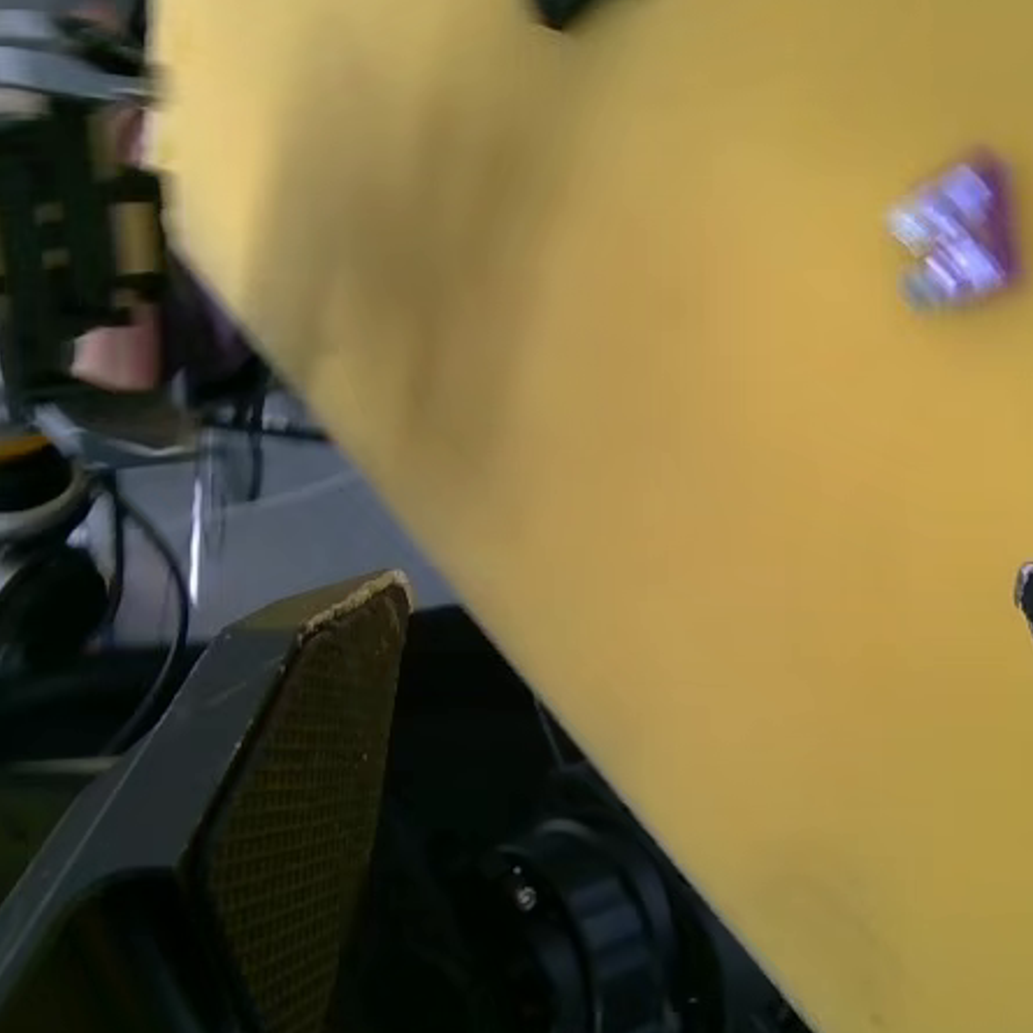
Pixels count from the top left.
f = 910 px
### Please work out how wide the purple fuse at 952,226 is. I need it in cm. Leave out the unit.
1.6

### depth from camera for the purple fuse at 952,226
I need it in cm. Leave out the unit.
13.2

